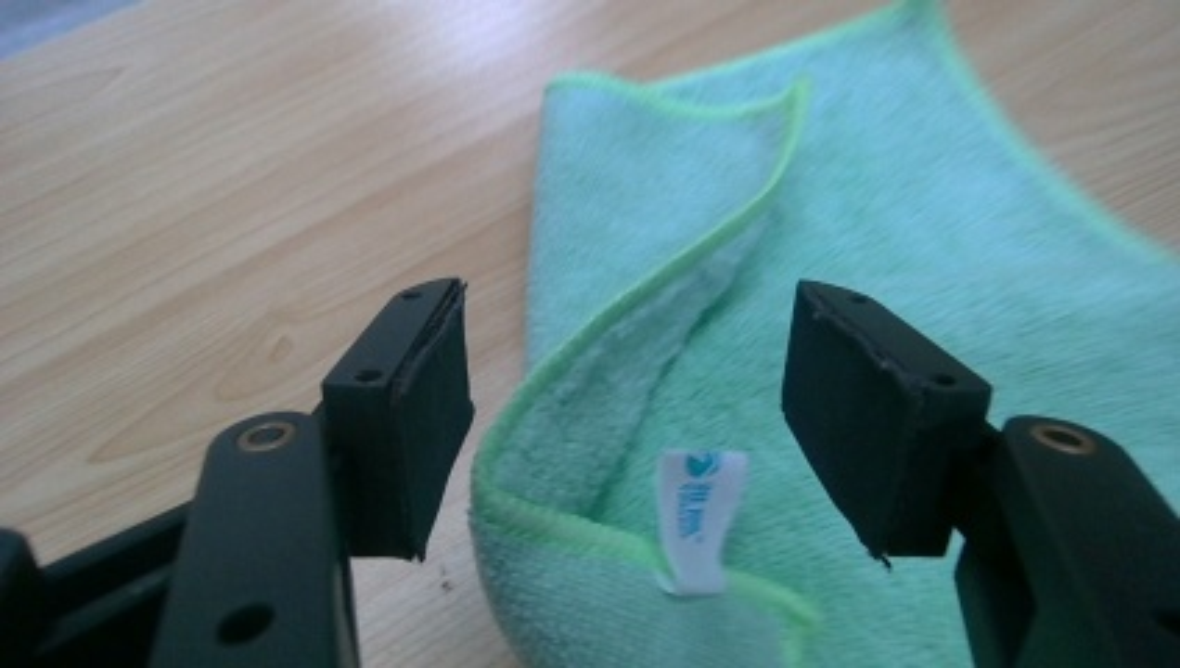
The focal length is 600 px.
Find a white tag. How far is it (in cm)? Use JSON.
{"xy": [699, 477], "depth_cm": 15.1}
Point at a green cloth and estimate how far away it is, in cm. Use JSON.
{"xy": [825, 160], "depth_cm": 20.0}
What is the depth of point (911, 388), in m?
0.074
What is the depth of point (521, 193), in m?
0.205
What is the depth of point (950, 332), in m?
0.173
